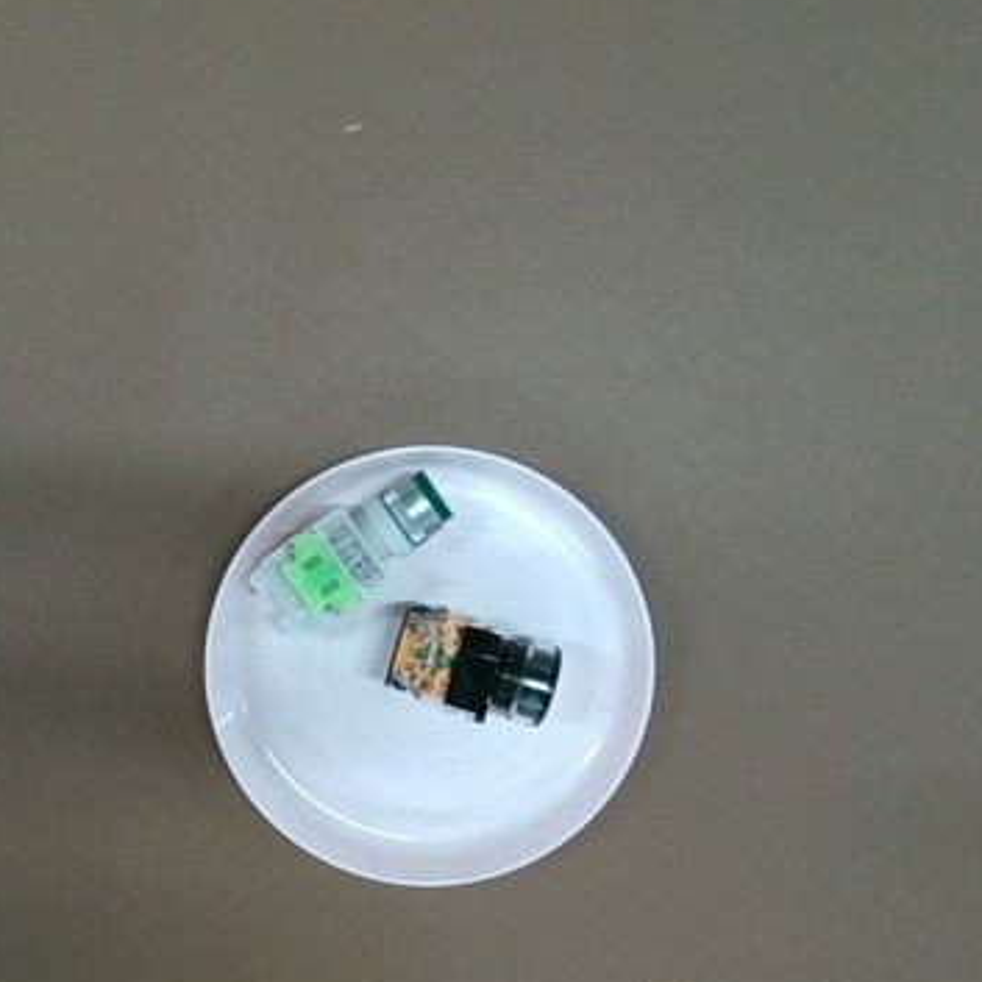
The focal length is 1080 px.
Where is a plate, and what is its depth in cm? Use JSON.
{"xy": [388, 783], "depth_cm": 46.2}
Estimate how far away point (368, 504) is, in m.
0.42
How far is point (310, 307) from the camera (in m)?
0.43
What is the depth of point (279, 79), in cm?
41.7
